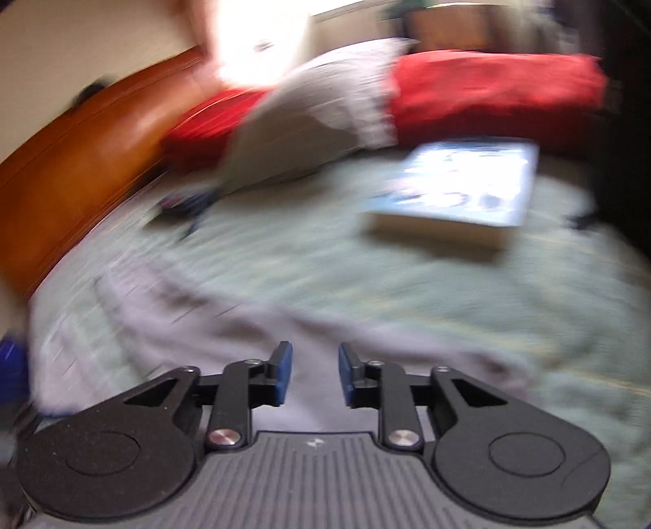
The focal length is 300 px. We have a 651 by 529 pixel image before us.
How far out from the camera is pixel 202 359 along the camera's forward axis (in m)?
0.290

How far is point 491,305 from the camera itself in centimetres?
22.6

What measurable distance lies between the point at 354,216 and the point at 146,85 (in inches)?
55.75

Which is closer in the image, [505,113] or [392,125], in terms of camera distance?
[505,113]

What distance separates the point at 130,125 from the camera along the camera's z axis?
1.087 meters

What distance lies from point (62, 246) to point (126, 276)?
2.736ft

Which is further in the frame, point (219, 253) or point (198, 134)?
point (198, 134)

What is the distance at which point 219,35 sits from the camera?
1.295 m

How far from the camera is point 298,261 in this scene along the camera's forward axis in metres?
0.370

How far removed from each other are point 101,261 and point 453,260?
79.5 cm

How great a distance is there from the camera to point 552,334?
0.602 ft

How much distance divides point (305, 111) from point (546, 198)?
17.06 inches

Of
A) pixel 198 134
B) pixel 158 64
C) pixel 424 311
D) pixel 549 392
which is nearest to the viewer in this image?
pixel 549 392

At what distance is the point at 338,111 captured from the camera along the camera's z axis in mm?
475

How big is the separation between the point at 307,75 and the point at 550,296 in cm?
63.9

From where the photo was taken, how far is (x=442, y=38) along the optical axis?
1026 mm

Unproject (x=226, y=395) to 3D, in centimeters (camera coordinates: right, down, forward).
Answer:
(-2.4, 3.2, 7.7)

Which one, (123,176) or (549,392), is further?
(123,176)

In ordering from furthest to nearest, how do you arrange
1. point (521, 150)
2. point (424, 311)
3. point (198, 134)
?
point (198, 134)
point (521, 150)
point (424, 311)

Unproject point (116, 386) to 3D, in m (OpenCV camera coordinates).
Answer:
(-0.246, 0.131, 0.299)

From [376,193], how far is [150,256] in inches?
17.45

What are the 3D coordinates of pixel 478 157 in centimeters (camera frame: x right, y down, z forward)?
(23.5, -17.7, 36.8)

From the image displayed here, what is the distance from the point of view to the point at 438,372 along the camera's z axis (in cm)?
8.7
